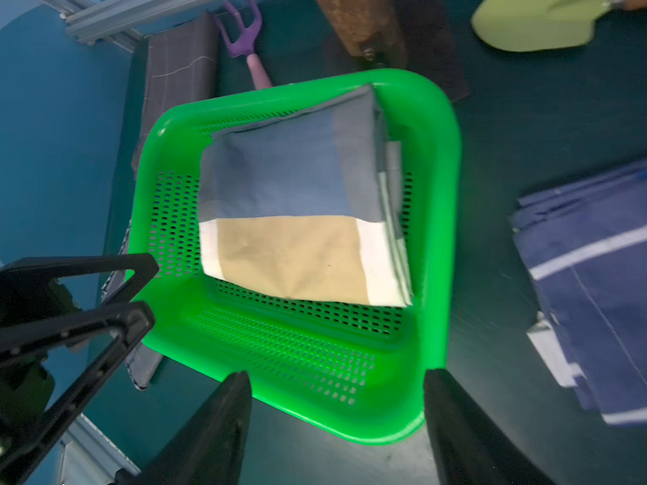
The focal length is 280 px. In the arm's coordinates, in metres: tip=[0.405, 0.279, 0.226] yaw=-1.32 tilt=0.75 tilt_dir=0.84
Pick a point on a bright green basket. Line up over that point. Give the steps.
Bright green basket: pixel (336, 362)
Spot straight below the gripper: (414, 329)
Offset right in the image ~ -0.079 m
Offset up in the image ~ -0.040 m
Image right, in the arm's axes = (cos(yaw), sin(yaw)) = (cos(-1.32), sin(-1.32)) = (0.248, -0.969)
Image up, in the arm's axes = (-sin(yaw), cos(yaw)) = (0.969, 0.248)
Move = offset right * image right + offset up * image up = -0.079 * (0.248, -0.969) + (-0.040) * (0.969, 0.248) = (-0.058, 0.067) m
Target = tip + move = (0.405, 0.279) + (-0.058, 0.067) = (0.347, 0.346) m
Length of the move = sqrt((-0.058)**2 + 0.067**2) = 0.089 m
Lined up already (within 0.02 m)? 0.089 >= 0.02, so no
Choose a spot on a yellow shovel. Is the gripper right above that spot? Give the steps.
Yellow shovel: pixel (519, 20)
Spot straight below the gripper: (414, 329)
Offset right in the image ~ 0.095 m
Offset up in the image ~ 0.261 m
Image right, in the arm's axes = (cos(yaw), sin(yaw)) = (cos(-1.32), sin(-1.32)) = (0.248, -0.969)
Image up, in the arm's axes = (-sin(yaw), cos(yaw)) = (0.969, 0.248)
Move = offset right * image right + offset up * image up = 0.095 * (0.248, -0.969) + 0.261 * (0.969, 0.248) = (0.276, -0.027) m
Target = tip + move = (0.405, 0.279) + (0.276, -0.027) = (0.681, 0.252) m
Length of the move = sqrt(0.276**2 + (-0.027)**2) = 0.277 m
Lined up (within 0.02 m)? 0.277 >= 0.02, so no
